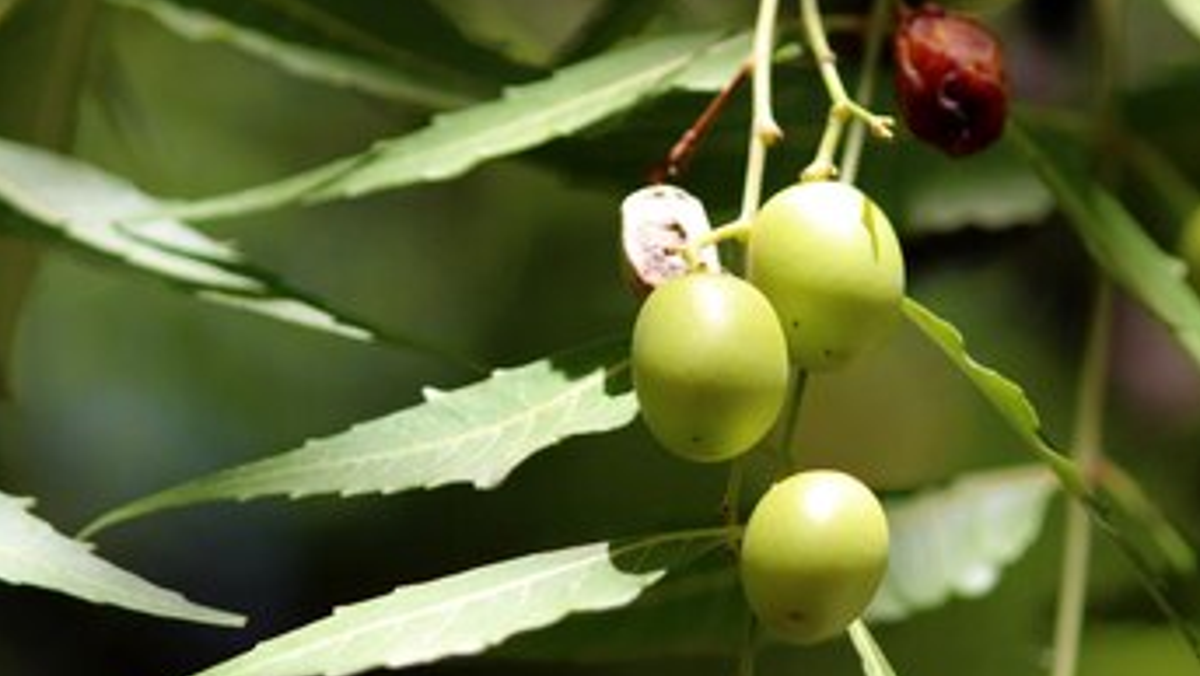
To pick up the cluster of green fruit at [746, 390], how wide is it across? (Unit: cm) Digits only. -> 1.9
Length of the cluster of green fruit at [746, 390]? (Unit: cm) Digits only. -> 3.2
